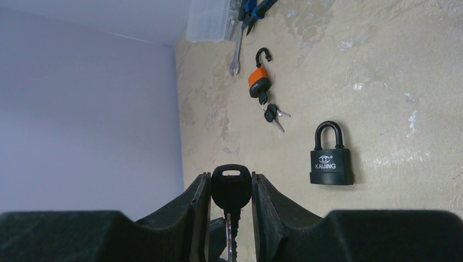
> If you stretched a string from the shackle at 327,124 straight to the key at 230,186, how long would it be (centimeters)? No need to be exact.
24
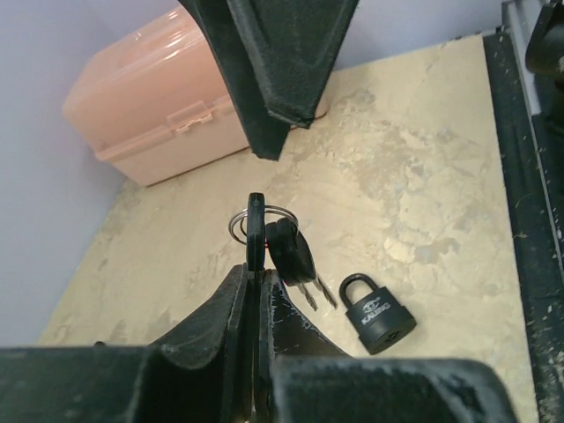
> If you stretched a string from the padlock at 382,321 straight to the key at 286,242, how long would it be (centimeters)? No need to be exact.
28
